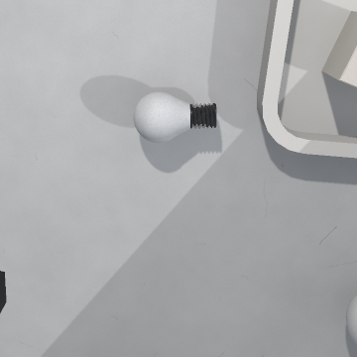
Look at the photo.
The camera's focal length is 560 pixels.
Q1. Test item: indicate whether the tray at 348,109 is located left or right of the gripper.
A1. right

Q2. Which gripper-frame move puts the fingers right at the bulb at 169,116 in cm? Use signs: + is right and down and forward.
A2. -0.8, -0.3, 17.4

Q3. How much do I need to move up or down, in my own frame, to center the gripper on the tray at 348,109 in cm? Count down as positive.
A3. -0.3

